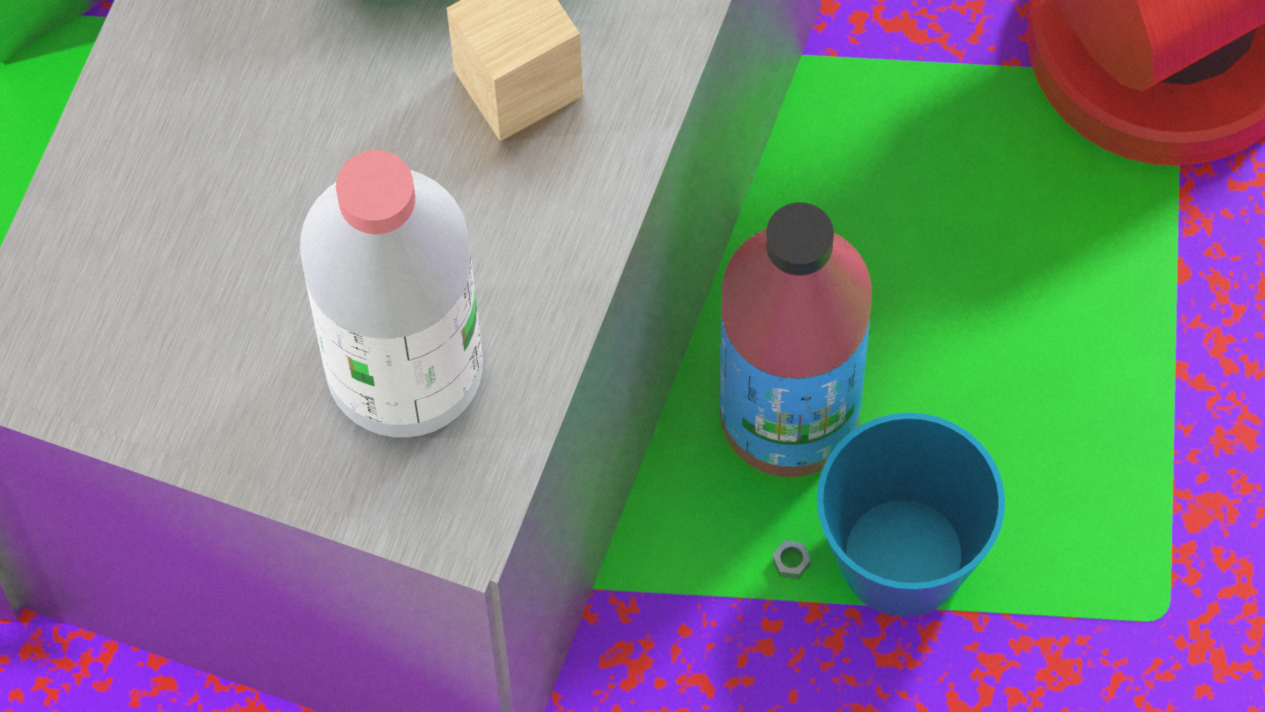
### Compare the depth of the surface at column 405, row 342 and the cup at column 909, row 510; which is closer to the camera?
the surface at column 405, row 342

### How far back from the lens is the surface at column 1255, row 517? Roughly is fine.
approx. 2.1 metres

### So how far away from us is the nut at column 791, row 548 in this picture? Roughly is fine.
approx. 2.1 metres

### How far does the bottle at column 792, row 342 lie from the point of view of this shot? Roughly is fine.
approx. 1.9 metres

